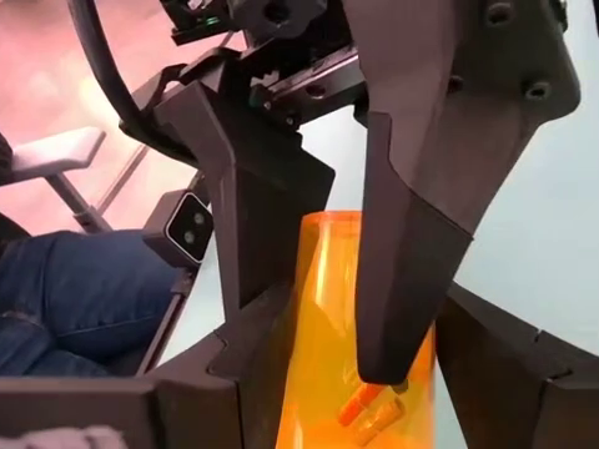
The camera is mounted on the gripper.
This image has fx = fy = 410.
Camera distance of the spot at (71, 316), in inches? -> approximately 22.3 inches
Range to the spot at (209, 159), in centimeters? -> approximately 12.2 centimeters
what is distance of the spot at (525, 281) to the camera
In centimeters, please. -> approximately 21.5 centimeters
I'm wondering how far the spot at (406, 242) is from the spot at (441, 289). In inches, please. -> approximately 0.6 inches
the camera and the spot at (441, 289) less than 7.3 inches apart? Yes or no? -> yes
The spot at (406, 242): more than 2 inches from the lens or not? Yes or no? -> yes
